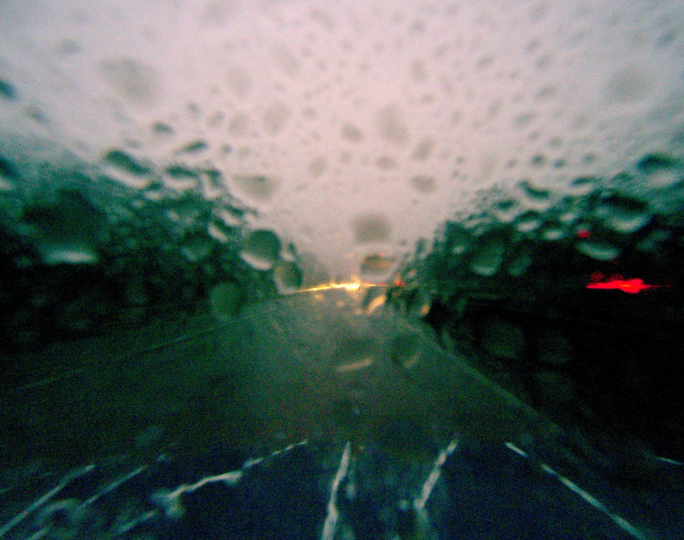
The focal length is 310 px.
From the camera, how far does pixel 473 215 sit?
223 feet

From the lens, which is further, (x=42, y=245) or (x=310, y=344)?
(x=42, y=245)

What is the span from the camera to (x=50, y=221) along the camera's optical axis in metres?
51.7

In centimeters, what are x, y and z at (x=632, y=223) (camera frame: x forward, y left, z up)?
(4251, -4052, 640)

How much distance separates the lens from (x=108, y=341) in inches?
419

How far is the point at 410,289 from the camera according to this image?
2240 cm

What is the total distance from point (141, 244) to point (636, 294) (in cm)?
5683

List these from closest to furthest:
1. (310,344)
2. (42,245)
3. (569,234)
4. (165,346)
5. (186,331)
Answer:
(310,344) < (165,346) < (186,331) < (42,245) < (569,234)

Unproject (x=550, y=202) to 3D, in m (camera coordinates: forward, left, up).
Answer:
(77.53, -52.57, 16.91)

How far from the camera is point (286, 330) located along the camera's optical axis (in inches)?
448

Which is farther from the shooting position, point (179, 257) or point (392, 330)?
point (179, 257)

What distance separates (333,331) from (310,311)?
824 cm

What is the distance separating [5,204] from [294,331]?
5270cm

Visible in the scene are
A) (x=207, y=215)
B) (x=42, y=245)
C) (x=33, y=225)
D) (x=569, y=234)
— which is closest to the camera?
(x=42, y=245)

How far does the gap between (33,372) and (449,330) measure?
10.4 meters

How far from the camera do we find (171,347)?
8.89m

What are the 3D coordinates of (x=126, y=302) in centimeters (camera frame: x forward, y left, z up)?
(2880, 1969, -307)

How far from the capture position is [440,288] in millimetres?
14127

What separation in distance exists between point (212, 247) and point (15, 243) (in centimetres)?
4070

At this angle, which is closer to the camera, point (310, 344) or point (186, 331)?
point (310, 344)

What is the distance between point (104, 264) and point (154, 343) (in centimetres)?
4413

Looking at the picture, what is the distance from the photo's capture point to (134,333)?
12.5 meters

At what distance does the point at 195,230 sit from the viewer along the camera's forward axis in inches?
2065
